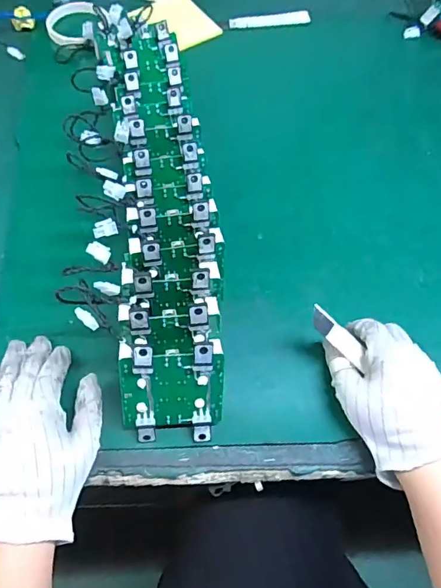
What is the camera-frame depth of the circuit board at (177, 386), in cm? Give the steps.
Edges: (120, 390), (223, 390)
Physical size across the line of sight: about 8.7 cm
Apparent size = 223 - 120 = 103 px
Focal length: about 460 px
Depth = focal length * physical size / apparent size = 460 * 8.7 / 103 = 38.9 cm
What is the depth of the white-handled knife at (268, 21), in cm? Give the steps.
Edges: (226, 25), (310, 17)
Physical size across the line of sight: about 12.5 cm
Apparent size = sqrt((310 - 226)^2 + (25 - 17)^2) = 84 px
Depth = focal length * physical size / apparent size = 460 * 12.5 / 84 = 68.5 cm
